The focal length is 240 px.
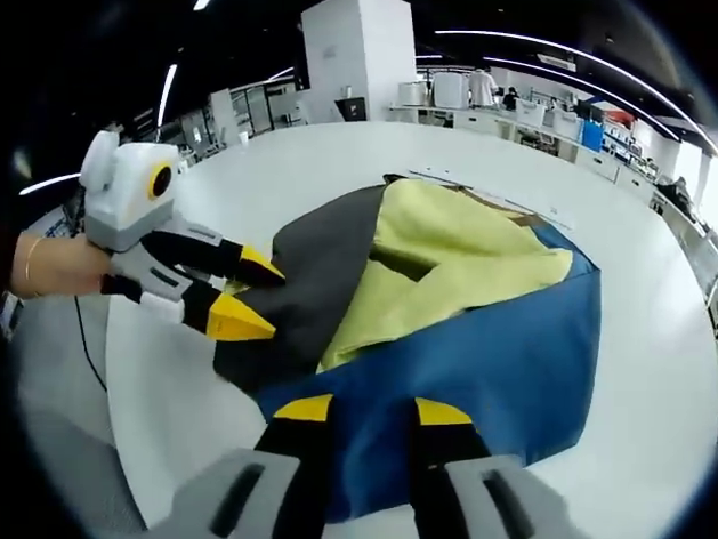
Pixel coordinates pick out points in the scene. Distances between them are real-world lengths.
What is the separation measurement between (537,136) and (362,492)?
14.513ft

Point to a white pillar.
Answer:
(357, 51)

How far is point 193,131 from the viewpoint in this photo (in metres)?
4.112

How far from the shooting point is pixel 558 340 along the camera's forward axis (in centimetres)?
12.1

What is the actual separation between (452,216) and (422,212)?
3.2 centimetres

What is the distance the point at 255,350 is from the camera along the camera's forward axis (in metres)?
0.148

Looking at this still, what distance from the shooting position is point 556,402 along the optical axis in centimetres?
9.5

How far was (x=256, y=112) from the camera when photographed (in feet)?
15.395

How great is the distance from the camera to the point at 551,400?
0.096 metres

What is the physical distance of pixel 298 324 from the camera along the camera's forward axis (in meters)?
0.158

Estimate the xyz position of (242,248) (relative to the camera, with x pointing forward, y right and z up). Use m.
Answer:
(0.181, -0.096, 0.019)

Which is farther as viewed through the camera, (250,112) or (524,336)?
(250,112)

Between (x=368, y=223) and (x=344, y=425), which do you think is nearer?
(x=344, y=425)

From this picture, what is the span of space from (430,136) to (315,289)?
27.73 inches

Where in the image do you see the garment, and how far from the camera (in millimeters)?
[494, 337], 125 millimeters

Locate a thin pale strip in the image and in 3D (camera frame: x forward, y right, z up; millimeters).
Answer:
[476,190], at (327, 180, 126)

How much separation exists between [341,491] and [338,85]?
3.123 metres

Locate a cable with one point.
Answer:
[89,361]

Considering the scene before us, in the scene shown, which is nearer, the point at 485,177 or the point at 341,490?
the point at 341,490

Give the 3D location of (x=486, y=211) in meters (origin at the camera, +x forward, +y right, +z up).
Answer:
(0.227, 0.136, 0.064)

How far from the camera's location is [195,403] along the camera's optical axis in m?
0.126
